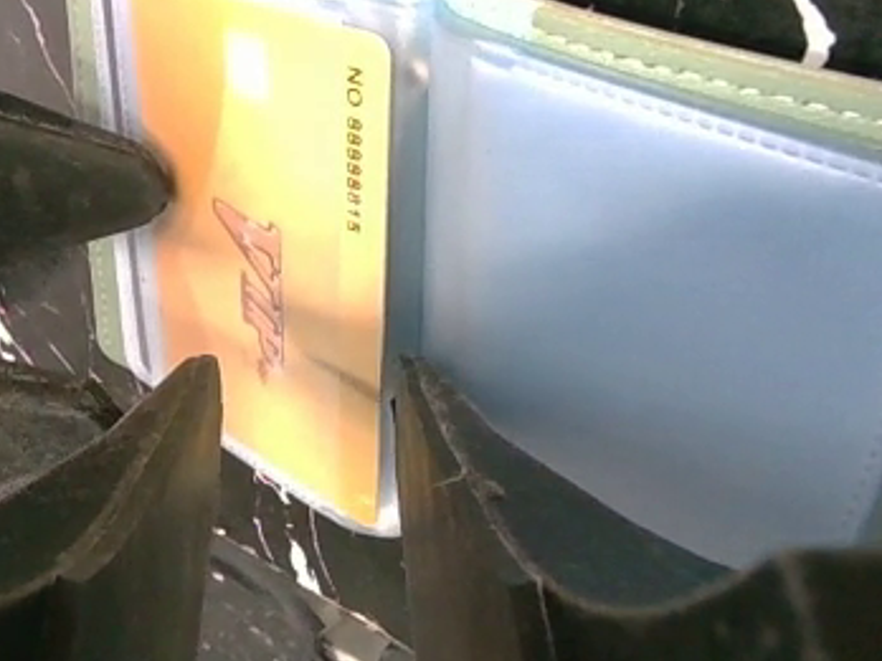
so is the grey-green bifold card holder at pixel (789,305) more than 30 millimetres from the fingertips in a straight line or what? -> Yes
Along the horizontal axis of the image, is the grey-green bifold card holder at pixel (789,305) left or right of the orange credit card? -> right
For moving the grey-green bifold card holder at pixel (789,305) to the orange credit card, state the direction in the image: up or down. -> up
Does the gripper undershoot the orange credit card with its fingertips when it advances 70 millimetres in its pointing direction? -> No
